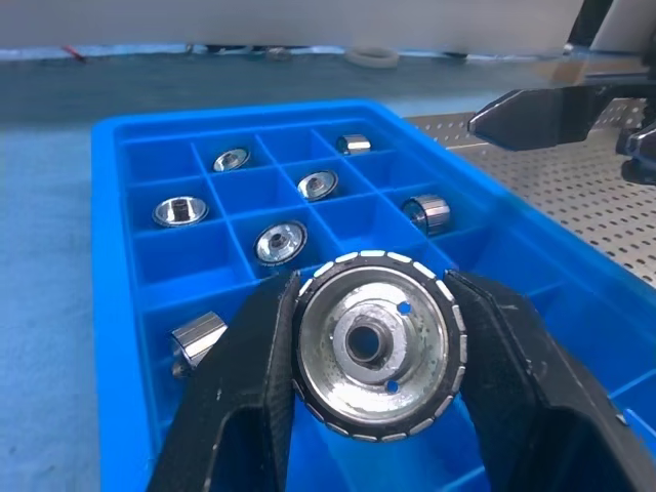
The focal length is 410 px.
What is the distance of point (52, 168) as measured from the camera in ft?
1.115

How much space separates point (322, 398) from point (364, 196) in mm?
199

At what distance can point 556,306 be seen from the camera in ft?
0.733

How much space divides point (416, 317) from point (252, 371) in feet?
0.125

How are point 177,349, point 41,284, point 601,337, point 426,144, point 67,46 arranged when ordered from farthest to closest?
point 67,46 → point 426,144 → point 41,284 → point 601,337 → point 177,349

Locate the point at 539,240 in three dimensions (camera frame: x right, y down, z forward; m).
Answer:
(0.120, -0.005, 0.228)

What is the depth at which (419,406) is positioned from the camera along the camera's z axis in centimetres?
8.1

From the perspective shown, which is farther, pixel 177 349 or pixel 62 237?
pixel 62 237

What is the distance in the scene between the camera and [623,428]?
0.192ft

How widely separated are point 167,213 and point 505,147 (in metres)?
0.200

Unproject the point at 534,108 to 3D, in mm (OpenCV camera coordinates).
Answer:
(95, -65, 185)

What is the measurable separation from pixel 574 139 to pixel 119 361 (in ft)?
0.727

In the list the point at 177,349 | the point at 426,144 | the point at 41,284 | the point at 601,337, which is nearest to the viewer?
the point at 177,349

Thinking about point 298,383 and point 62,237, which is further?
point 62,237

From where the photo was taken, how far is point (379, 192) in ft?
0.900

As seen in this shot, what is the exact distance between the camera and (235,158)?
0.318 meters

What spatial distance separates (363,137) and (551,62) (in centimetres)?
71.4

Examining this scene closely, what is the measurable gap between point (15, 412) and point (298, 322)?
0.551 ft

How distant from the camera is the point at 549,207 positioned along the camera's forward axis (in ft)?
1.189

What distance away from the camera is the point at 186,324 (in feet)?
0.581

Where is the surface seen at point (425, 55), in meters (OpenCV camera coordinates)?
(0.180, -0.361, 0.749)

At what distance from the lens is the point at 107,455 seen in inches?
4.41
